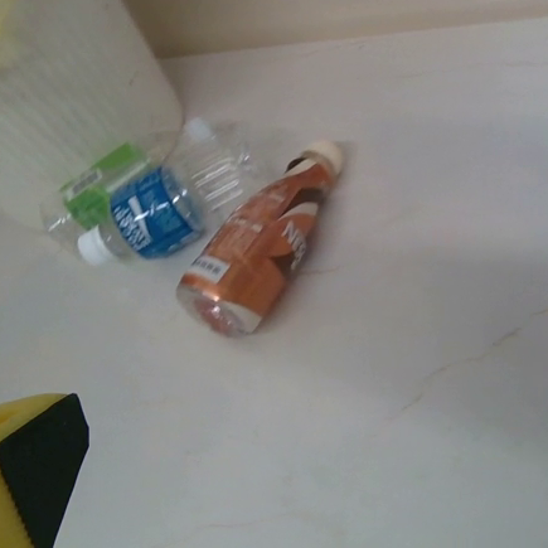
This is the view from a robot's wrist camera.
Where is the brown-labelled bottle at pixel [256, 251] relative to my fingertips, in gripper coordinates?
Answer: In gripper coordinates, the offset from the fingertips to the brown-labelled bottle at pixel [256, 251] is 0.04m to the left, 0.07m down and 0.20m forward.
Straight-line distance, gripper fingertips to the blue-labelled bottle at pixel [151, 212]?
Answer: Around 0.30m to the blue-labelled bottle at pixel [151, 212].
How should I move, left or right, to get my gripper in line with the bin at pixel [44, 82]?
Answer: The answer is left.
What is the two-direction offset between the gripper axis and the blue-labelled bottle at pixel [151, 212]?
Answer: To line the gripper up with the blue-labelled bottle at pixel [151, 212] in its own frame, it should move 0.13m to the left and 0.07m down.
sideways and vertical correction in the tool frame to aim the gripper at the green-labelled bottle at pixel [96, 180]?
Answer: It's 0.19m to the left and 0.06m down in the gripper's frame.
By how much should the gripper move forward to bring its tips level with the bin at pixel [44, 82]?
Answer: About 0.33m along the axis.
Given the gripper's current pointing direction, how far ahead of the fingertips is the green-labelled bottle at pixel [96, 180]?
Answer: 0.32m forward.
